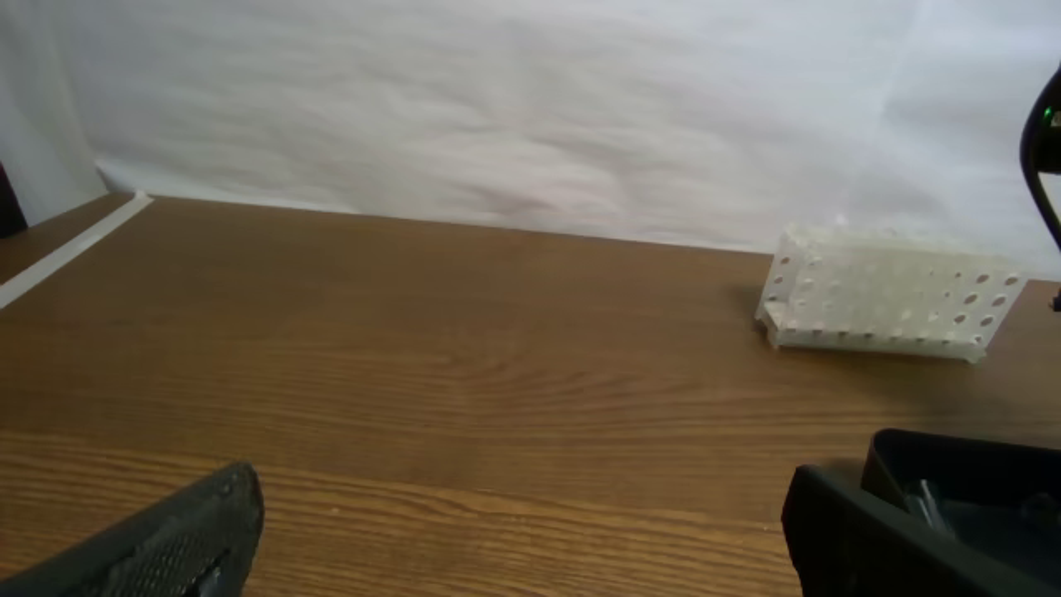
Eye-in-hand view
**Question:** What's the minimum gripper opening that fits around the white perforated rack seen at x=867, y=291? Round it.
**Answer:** Around 4 inches across.

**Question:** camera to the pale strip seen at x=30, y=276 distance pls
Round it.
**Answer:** The camera is 19 inches from the pale strip seen at x=30, y=276.

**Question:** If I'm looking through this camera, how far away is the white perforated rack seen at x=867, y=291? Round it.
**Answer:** It's 17 inches away.

